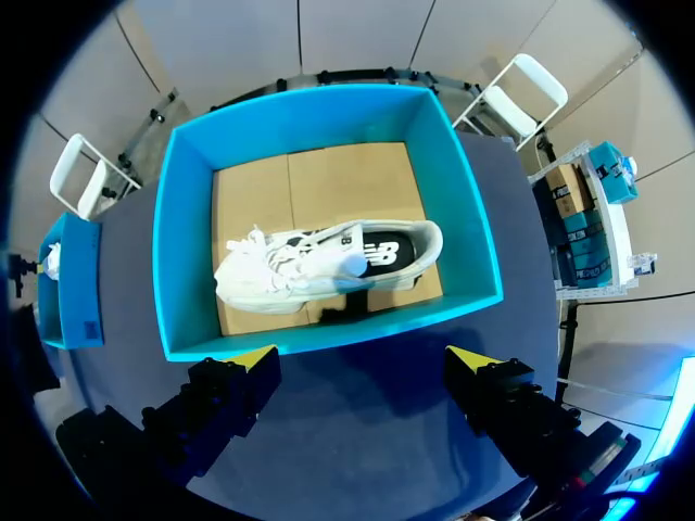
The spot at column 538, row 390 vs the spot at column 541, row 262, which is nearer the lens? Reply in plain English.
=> The spot at column 538, row 390 is in front.
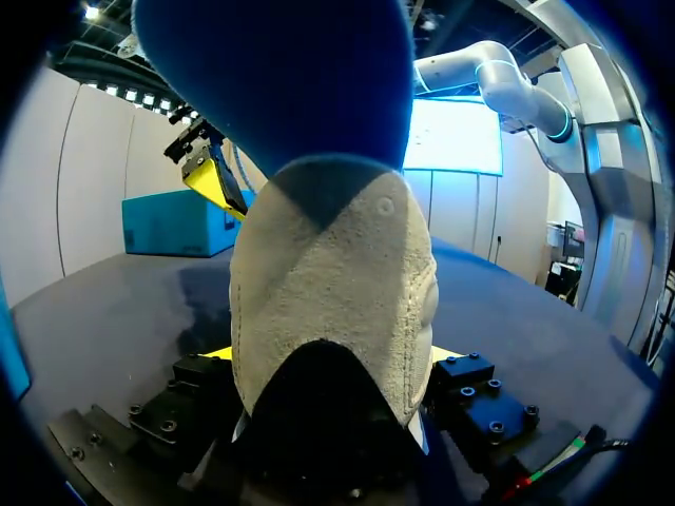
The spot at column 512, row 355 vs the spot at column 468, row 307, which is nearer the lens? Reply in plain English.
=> The spot at column 512, row 355 is in front.
